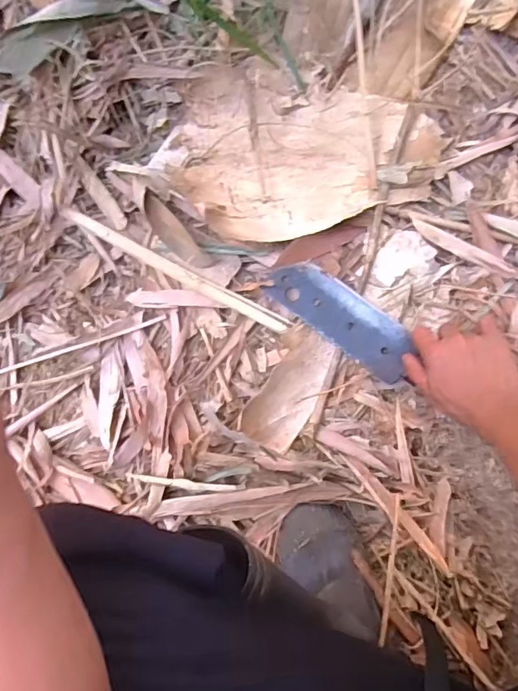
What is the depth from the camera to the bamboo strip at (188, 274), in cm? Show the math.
Edges: (63, 211), (288, 329)
True size parallel to the image plane ≈ 35.7 cm
Apparent size = sqrt((288 - 63)^2 + (329 - 211)^2) = 254 px
Focal length ≈ 510 px
Distance = focal length * true size / apparent size = 510 * 35.7 / 254 = 71.7 cm
